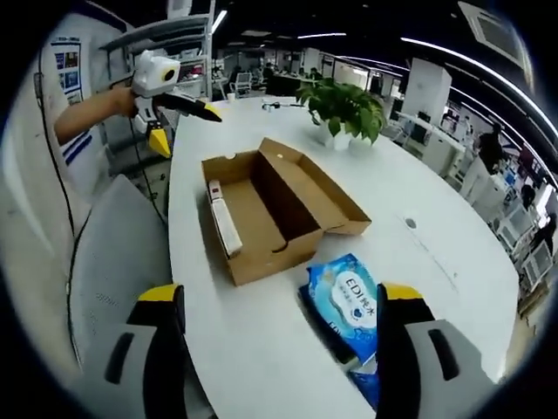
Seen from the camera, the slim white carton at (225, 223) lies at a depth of 0.31m.
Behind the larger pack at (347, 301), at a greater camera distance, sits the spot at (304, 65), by 4.72m.
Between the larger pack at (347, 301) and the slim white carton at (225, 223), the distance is 0.24m.
